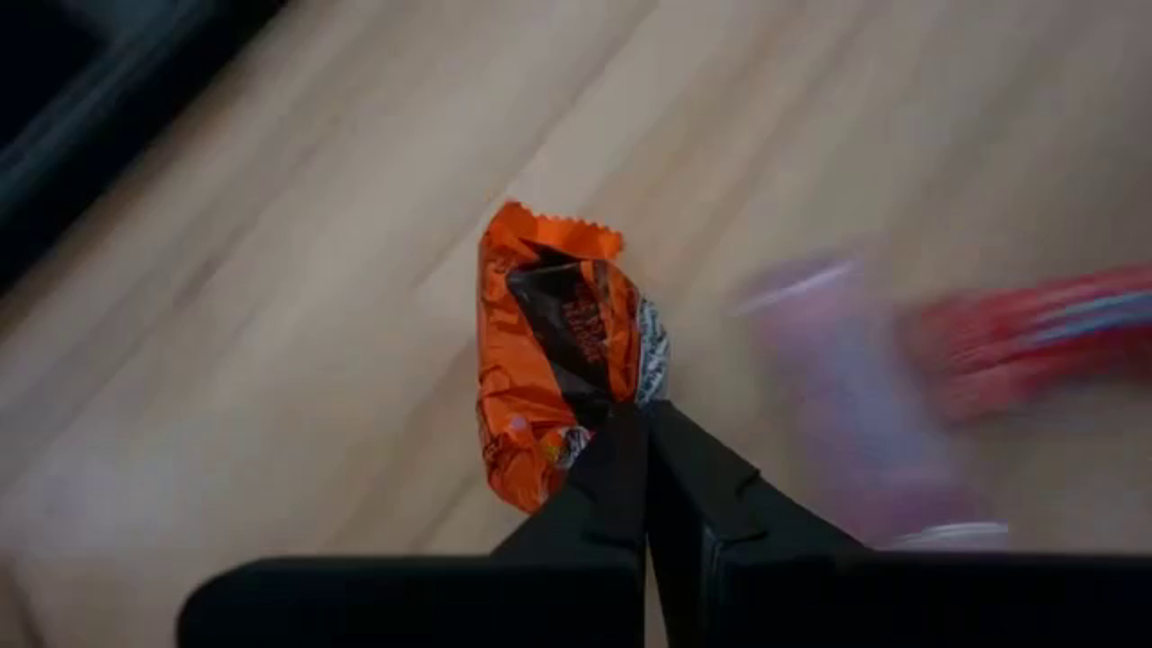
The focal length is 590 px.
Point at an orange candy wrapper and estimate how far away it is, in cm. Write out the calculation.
Position in the image: (569, 332)
Edge pixels: (479, 357), (666, 357)
Span in the image = 666 - 479 = 187 px
True span ≈ 3.7 cm
Depth = focal length × true span / span in the image = 590 × 3.7 / 187 = 11.7 cm
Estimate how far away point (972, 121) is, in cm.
12.9
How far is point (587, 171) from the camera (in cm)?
15.2
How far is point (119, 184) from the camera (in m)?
0.204
